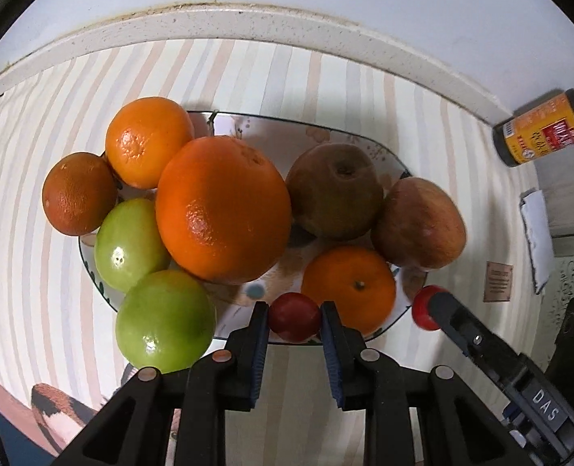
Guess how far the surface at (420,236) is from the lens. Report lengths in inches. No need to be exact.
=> 5 inches
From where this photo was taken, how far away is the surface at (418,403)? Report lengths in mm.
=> 59 millimetres
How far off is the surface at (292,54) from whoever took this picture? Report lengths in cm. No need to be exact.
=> 21 centimetres
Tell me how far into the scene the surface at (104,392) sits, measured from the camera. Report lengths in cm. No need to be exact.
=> 15 centimetres
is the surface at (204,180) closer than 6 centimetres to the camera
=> no
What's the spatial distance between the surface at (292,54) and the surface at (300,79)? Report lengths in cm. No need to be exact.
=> 4 centimetres
